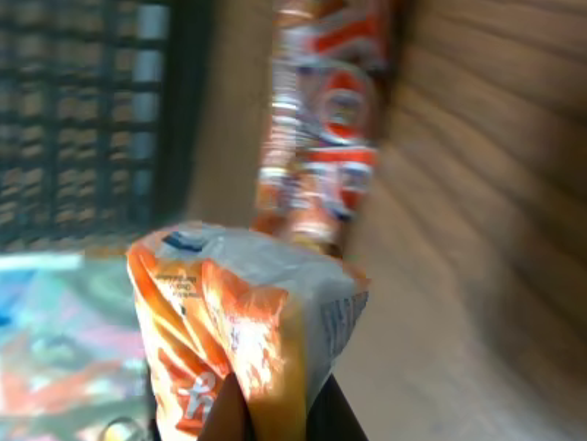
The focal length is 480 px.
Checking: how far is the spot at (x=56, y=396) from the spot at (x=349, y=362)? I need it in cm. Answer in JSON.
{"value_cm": 106.1}
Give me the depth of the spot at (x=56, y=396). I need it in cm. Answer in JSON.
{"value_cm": 103.3}
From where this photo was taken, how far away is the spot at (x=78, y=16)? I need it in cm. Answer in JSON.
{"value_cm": 36.5}
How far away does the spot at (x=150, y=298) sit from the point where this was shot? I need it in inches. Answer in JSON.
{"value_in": 3.8}
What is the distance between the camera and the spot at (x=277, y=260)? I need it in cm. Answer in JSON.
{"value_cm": 8.3}
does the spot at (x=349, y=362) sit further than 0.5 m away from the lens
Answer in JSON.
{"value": false}
